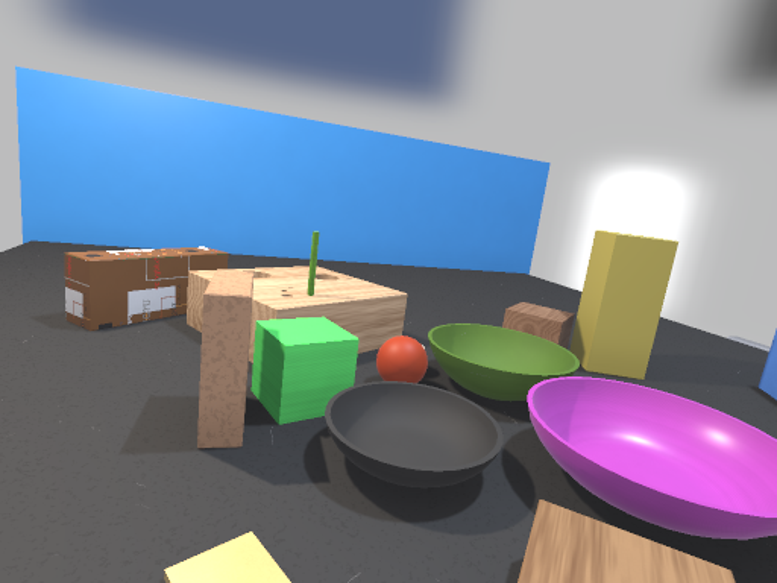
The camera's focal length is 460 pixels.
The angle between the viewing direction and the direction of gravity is 78 deg.
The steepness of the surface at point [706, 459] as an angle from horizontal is 37 deg.
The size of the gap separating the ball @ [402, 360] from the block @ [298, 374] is 37 mm.
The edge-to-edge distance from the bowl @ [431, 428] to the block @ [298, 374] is 12 mm.
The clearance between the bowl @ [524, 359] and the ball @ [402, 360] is 7 mm.
